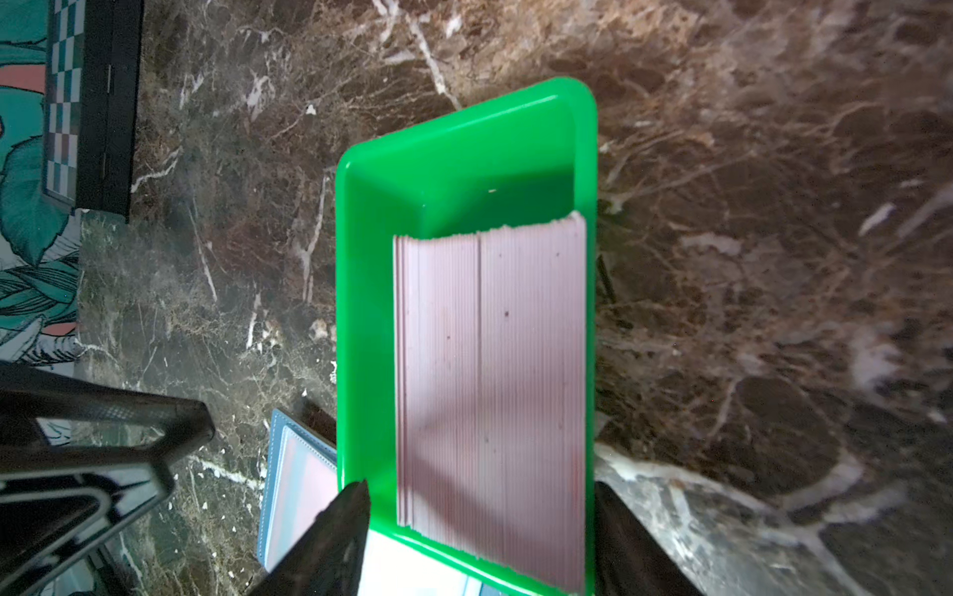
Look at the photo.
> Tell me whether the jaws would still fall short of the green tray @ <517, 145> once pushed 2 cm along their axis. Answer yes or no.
yes
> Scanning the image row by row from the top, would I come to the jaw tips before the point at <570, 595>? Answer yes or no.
yes
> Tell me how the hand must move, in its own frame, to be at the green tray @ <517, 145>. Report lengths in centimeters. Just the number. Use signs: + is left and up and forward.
-1.4, 8.3, 5.3
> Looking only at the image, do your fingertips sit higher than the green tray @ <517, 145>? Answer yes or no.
no
